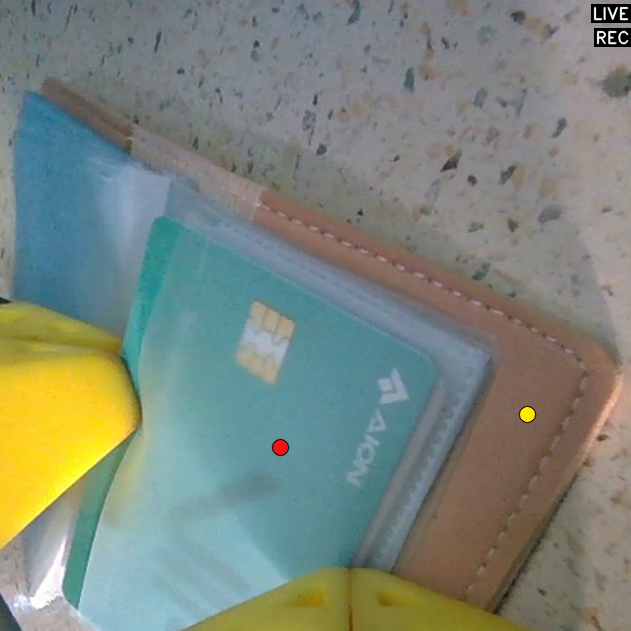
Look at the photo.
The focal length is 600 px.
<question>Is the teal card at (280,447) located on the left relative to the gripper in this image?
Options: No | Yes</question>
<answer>Yes</answer>
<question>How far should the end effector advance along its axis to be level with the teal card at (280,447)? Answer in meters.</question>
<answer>0.011 metres.</answer>
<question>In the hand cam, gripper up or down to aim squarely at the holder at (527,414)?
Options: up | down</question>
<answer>up</answer>
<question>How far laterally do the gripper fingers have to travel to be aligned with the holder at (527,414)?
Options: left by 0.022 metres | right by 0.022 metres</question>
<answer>right by 0.022 metres</answer>
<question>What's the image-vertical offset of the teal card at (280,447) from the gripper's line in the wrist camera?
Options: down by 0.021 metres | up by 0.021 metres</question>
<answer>up by 0.021 metres</answer>
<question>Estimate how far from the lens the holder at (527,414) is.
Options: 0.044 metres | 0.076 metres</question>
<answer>0.076 metres</answer>
